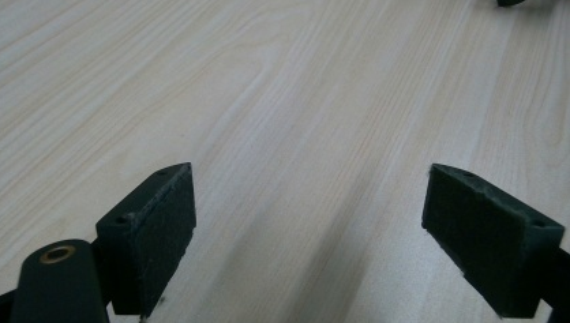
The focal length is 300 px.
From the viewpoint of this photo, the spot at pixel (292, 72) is 7 inches away.
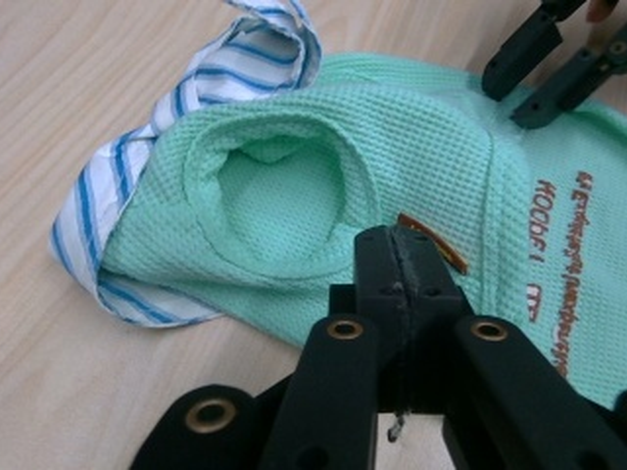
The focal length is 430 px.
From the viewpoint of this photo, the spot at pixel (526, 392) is 2 inches away.
